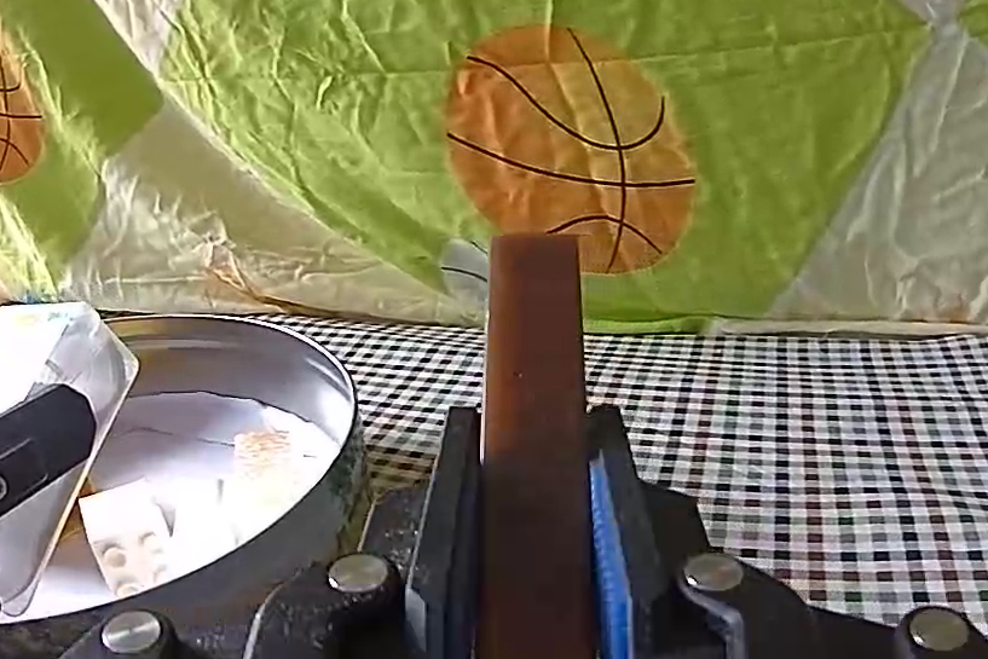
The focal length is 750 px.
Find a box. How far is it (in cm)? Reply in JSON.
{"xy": [58, 360], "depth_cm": 14.9}
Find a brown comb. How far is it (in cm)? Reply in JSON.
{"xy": [536, 324], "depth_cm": 12.1}
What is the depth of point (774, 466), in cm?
33.2
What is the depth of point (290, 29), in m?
0.47
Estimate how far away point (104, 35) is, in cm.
52.4
